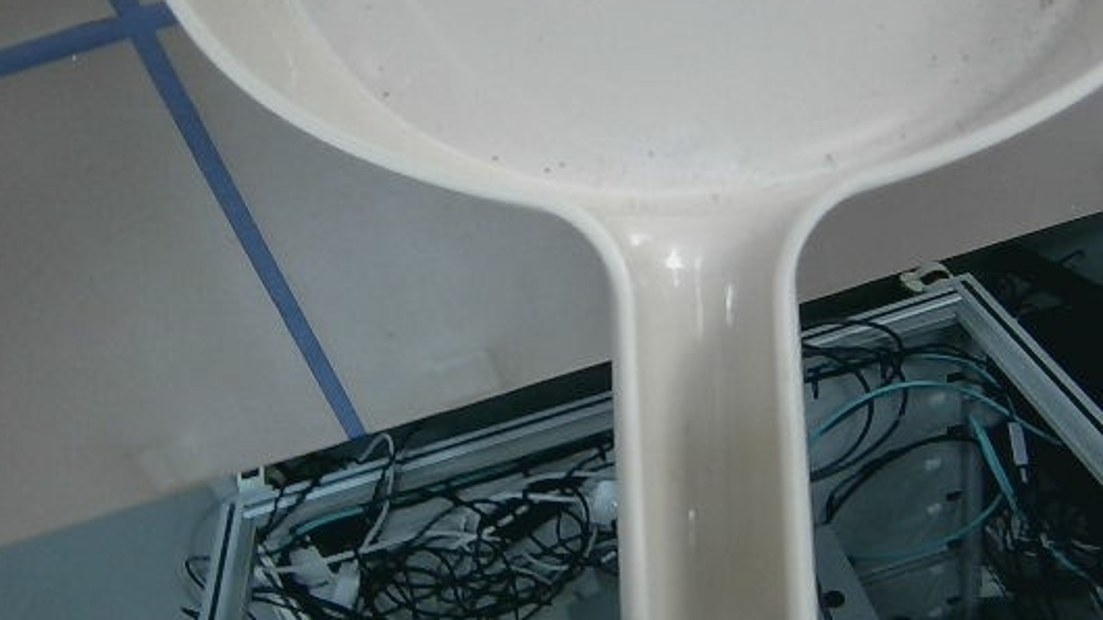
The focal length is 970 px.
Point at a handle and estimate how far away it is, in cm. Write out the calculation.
Location: (719, 604)
Endpoints: (621, 536), (810, 528)
Size in the image = √((810 - 621)² + (536 - 528)²) = 189 px
Actual size ≈ 2.8 cm
Distance = focal length · actual size / size in the image = 970 · 2.8 / 189 = 14.4 cm
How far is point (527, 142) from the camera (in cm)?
20.9
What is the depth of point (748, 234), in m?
0.15
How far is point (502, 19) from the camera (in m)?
0.21
